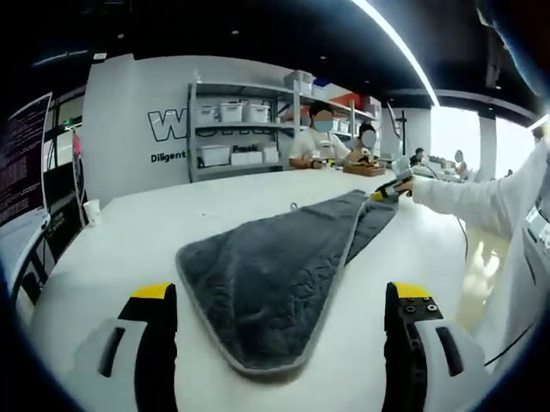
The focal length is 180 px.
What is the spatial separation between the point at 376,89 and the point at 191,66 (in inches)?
182.00

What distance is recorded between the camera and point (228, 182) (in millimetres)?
976

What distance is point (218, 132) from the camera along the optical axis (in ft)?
8.38

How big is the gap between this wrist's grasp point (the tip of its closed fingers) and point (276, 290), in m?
0.12

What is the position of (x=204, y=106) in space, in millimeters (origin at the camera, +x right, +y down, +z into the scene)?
(-1121, -1493, 2272)

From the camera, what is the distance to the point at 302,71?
2416 millimetres

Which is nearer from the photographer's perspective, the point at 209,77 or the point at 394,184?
the point at 394,184

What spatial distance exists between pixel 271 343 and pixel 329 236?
26.0 cm

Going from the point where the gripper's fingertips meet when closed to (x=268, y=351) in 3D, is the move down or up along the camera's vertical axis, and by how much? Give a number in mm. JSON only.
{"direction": "down", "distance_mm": 93}

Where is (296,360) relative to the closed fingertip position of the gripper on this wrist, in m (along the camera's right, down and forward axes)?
(0.019, 0.098, 0.001)

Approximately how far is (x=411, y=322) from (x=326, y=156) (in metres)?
1.69

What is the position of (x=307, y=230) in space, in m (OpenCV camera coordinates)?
(0.063, 0.055, 0.400)

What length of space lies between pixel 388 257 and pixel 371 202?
0.32 m

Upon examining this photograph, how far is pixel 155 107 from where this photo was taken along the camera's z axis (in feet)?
6.12

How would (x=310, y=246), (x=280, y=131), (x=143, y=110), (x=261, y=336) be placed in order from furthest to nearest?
1. (x=280, y=131)
2. (x=143, y=110)
3. (x=310, y=246)
4. (x=261, y=336)

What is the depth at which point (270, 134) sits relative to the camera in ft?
10.06

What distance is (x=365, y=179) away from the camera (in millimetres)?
1072

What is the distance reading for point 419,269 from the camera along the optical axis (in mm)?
238

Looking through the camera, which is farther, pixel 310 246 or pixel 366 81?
pixel 366 81

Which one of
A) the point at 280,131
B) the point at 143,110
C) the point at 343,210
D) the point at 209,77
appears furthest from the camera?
the point at 280,131

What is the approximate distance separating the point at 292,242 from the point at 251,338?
0.715 feet

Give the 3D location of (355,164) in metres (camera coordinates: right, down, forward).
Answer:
(0.608, -0.328, 1.338)

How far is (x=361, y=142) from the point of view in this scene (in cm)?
216.0

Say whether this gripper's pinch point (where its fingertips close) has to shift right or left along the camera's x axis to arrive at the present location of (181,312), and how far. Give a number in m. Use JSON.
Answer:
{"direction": "left", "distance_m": 0.123}

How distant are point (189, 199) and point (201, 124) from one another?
1.60 m

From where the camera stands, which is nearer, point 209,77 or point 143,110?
point 143,110

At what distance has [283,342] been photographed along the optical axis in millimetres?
147
